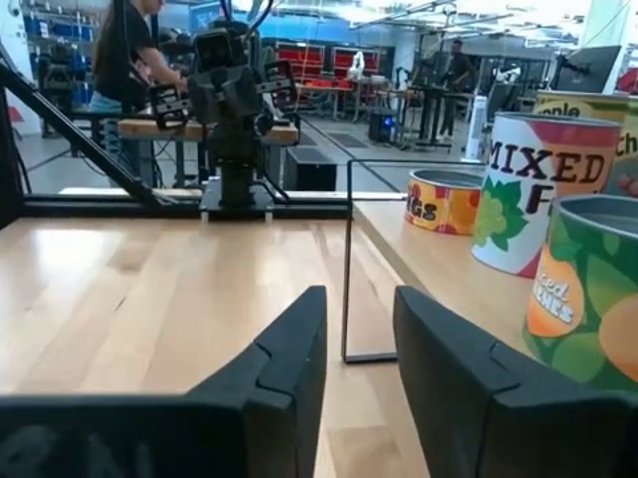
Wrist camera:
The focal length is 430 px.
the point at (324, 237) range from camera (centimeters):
68.6
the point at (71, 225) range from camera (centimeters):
67.5
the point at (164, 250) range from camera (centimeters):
60.6
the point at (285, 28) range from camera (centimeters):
530.2
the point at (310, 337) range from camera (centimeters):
7.4
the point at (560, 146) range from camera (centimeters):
21.1
